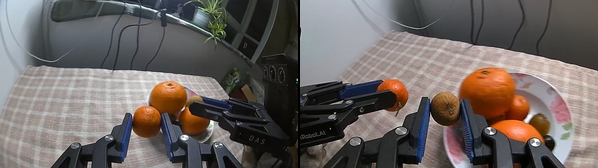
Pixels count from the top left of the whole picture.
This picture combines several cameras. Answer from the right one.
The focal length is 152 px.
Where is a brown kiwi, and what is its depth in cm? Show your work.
Pixel: (445, 108)
Endpoints: (444, 91), (444, 126)
Apparent size = 126 − 91 = 35 px
Real size ≈ 2.8 cm
Distance from the camera = focal length × real size ÷ apparent size = 152 × 2.8 ÷ 35 = 12.2 cm
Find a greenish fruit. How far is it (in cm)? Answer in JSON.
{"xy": [540, 121], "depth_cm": 15.6}
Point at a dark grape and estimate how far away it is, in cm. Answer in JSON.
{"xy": [549, 141], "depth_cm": 13.0}
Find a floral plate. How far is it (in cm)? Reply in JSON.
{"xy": [557, 105], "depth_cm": 16.7}
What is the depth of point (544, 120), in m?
0.15
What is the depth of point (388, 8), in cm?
50.8
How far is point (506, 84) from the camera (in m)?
0.16
